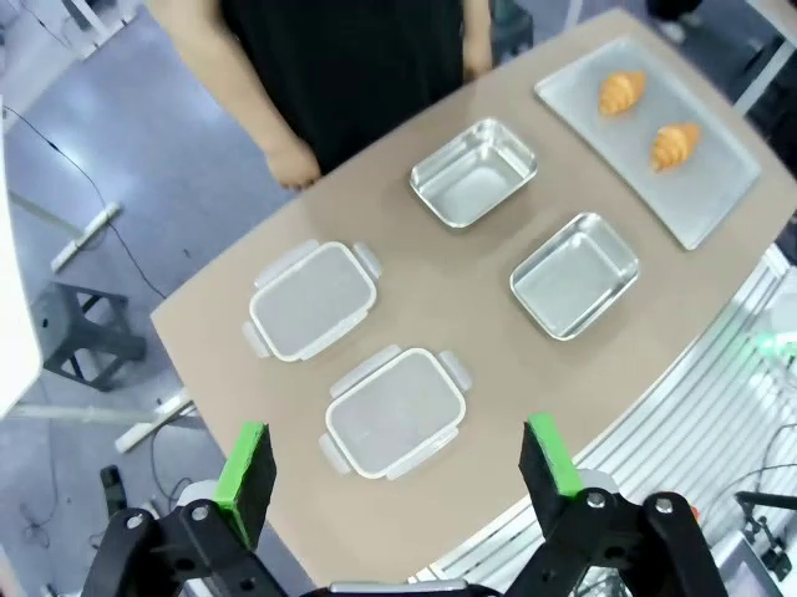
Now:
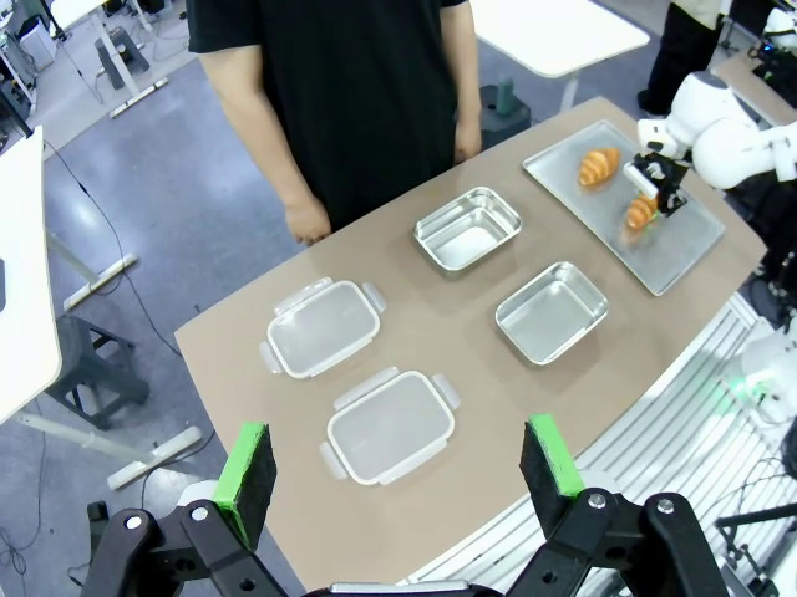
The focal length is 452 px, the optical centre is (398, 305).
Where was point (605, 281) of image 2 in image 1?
[633, 232]
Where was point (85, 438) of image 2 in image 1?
[84, 413]
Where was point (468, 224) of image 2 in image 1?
[474, 164]
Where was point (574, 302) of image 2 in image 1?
[599, 260]
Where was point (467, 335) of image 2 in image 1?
[477, 301]
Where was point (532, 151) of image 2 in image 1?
[545, 72]
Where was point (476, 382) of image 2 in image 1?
[489, 357]
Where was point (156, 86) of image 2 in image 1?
[125, 22]
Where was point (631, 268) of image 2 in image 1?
[662, 216]
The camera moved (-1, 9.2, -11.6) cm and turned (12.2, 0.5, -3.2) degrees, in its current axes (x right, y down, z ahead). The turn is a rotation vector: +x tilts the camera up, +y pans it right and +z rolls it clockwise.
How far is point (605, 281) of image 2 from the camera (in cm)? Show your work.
In image 1: (633, 232)
Lens distortion: too large to triangulate
Depth ≈ 80.3 cm
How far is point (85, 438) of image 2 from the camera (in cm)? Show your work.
In image 1: (84, 413)
Lens distortion: too large to triangulate
Depth ≈ 115.3 cm
